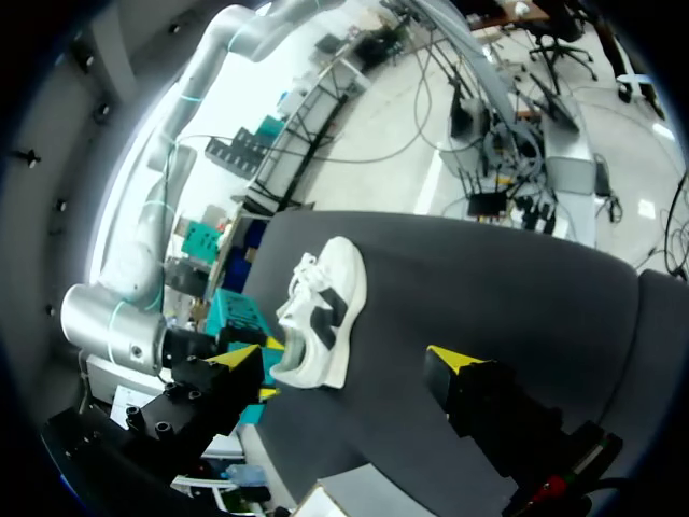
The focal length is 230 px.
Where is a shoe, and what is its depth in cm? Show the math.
Position in the image: (324, 306)
Endpoints: (285, 303), (354, 321)
Size in the image = √((354 − 285)² + (321 − 303)²) = 71 px
Actual size ≈ 12.1 cm
Depth = focal length × actual size / size in the image = 230 × 12.1 / 71 = 39.2 cm
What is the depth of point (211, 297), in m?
2.43
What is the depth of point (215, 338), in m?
0.29
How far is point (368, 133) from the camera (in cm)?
229.9
